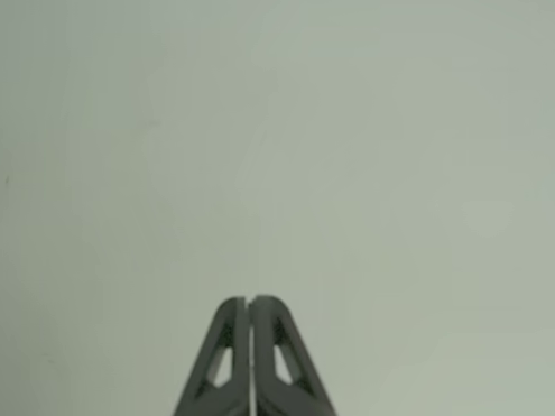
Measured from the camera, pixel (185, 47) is 54.6 cm away.
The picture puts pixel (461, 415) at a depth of 78.6 cm.
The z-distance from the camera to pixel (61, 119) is 58.2 cm.
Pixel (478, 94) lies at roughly 56.8 cm from the camera.
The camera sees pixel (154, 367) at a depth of 75.8 cm.
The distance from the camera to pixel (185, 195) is 62.7 cm.
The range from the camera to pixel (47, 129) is 58.7 cm.
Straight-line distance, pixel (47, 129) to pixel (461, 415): 66.8 cm.
